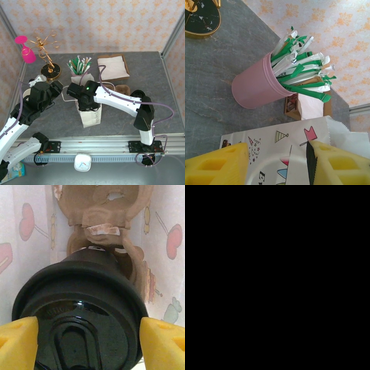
Please estimate the fingertips' distance from the takeout coffee at [78, 288].
Answer:
2.3 centimeters.
Along the gripper's forward direction, how far do the fingertips have left to the cup carrier at [101, 187]?
Answer:
12.7 centimeters.
State the lateral offset of the cup carrier at [101, 187] with respect to the gripper tips.
Answer:
Right: 1.2 centimeters.
Looking at the wrist camera feed, what's the up/down separation between the cup carrier at [101, 187] and the gripper's pointing line?
Answer:
Up: 5.8 centimeters.
